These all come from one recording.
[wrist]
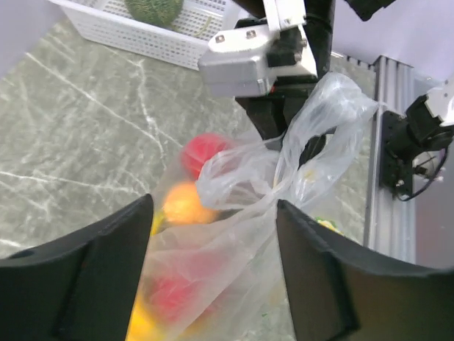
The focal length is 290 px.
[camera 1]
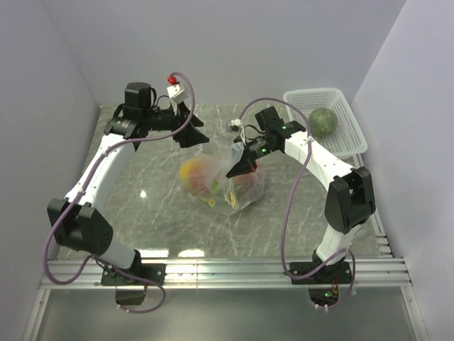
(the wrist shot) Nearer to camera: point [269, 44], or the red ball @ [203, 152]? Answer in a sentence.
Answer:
Point [269, 44] is closer.
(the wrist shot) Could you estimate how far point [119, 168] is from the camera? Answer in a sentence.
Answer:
It's roughly 18.6 inches from the lens.
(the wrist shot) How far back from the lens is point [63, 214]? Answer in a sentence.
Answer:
It's roughly 16.7 inches from the lens.
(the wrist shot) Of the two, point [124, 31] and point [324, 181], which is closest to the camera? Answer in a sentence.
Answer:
Point [324, 181] is closer.
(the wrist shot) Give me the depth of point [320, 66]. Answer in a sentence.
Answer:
I'd estimate 8.9 inches.
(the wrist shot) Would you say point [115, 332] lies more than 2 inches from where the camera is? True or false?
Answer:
True
